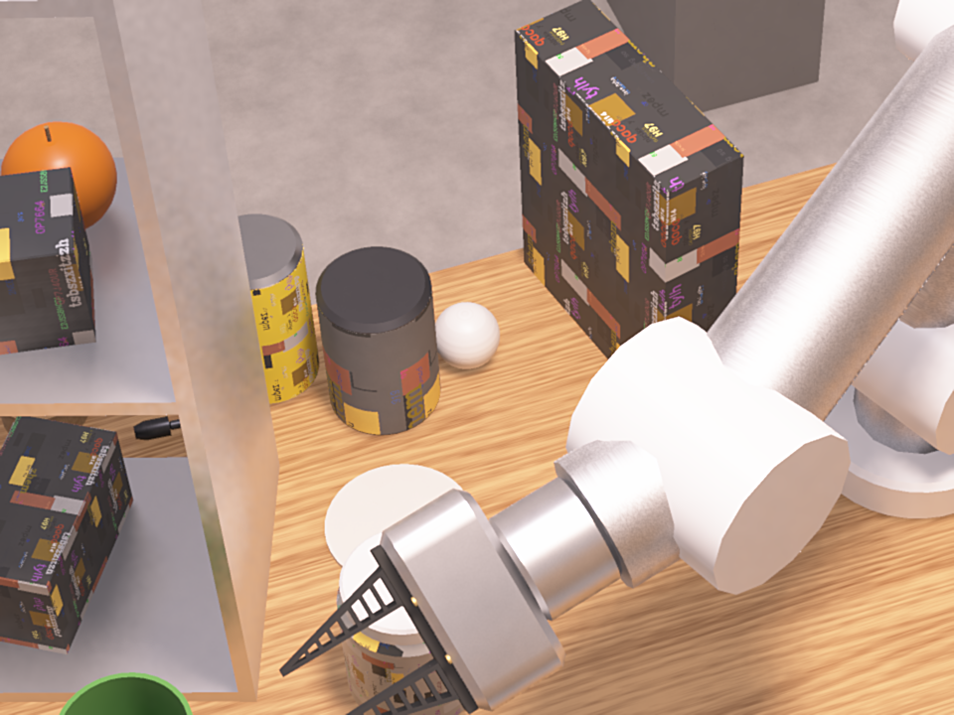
How far back from the lens is the ball @ column 467, row 335 (feet)? Return JSON.
=> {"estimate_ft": 5.3}
How far back from the lens is point column 802, row 259 (feet)? Return JSON.
=> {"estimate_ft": 4.2}
How far back from the lens is the plug @ column 155, row 428 (feet)? Return JSON.
=> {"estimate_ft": 5.3}
